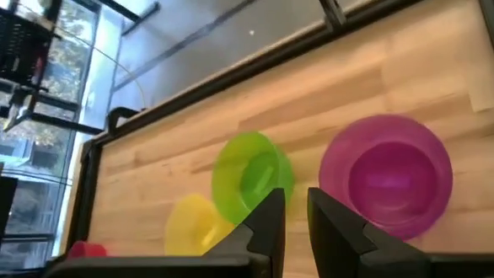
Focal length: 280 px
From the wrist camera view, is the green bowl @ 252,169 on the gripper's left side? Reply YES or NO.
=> YES
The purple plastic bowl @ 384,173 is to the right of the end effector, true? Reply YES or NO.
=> YES
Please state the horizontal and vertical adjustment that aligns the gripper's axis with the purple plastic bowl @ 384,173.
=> 4.4 inches right / 2.8 inches down
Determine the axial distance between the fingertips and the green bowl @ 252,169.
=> ~11.1 inches
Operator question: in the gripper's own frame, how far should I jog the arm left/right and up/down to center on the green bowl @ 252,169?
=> 1.7 inches left / 4.5 inches down
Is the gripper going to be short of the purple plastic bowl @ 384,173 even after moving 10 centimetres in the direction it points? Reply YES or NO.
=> YES
